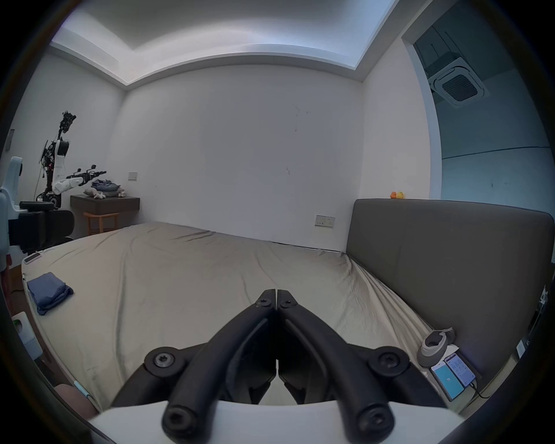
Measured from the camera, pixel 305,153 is 134.6cm away.
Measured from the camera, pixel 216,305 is 49.3cm away.
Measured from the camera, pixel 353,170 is 135.5cm away.
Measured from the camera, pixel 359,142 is 131.9cm away.
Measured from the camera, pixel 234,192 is 139.5cm away.
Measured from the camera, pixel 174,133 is 131.6cm away.
